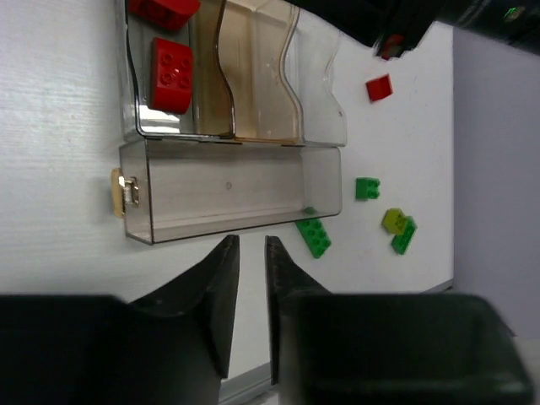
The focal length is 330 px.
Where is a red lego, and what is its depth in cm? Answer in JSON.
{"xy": [170, 14], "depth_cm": 27.9}
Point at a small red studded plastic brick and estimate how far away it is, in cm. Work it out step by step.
Pixel: (171, 94)
Endpoints: (170, 112), (174, 42)
Apparent size = sqrt((174 - 170)^2 + (112 - 42)^2) = 70 px
Actual size: about 6.0 cm
Distance = focal length * actual size / apparent size = 330 * 6.0 / 70 = 28.3 cm
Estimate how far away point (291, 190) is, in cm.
41.4
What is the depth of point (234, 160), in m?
0.360
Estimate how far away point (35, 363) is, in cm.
3.0
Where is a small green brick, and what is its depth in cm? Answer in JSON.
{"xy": [314, 234], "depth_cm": 42.5}
